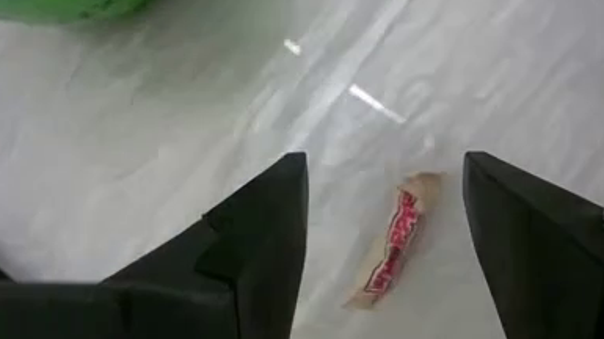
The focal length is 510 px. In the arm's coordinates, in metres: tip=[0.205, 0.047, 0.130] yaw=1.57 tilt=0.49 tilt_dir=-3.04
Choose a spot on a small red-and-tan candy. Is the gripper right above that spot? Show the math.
Small red-and-tan candy: pixel (394, 247)
Spot straight below the gripper: (376, 173)
Error right in the picture ≈ 0.008 m
Error up in the picture ≈ -0.032 m
Picture right, in the arm's axes = (cos(yaw), sin(yaw)) = (cos(1.57), sin(1.57)) = (0.001, 1.000)
Picture up, in the arm's axes = (-sin(yaw), cos(yaw)) = (-1.000, 0.001)
Move = error right * picture right + error up * picture up = 0.008 * (0.001, 1.000) + (-0.032) * (-1.000, 0.001) = (0.032, 0.008) m
Target = tip + move = (0.205, 0.047) + (0.032, 0.008) = (0.237, 0.055) m
Length of the move = sqrt(0.032^2 + 0.008^2) = 0.033 m
Lined up (within 0.02 m)? 0.033 >= 0.02, so no
